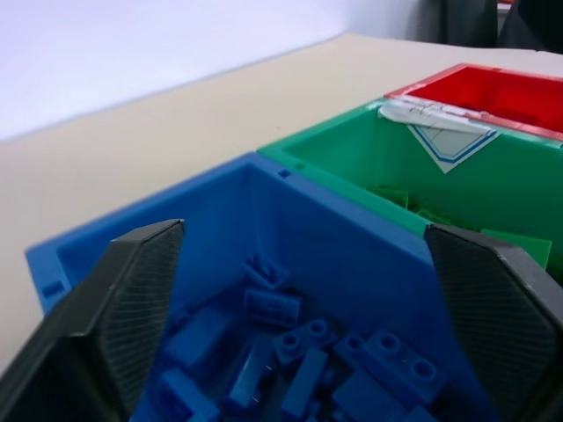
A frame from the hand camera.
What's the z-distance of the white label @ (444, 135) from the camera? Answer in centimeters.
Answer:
approximately 22 cm
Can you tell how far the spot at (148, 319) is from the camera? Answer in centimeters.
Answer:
approximately 7 cm
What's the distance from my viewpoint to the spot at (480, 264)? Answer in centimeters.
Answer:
approximately 7 cm
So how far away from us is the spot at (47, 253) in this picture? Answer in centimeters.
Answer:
approximately 14 cm
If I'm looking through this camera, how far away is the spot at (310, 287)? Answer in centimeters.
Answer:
approximately 20 cm
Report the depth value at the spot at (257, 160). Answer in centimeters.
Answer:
approximately 19 cm
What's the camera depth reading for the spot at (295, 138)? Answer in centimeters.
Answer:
approximately 21 cm
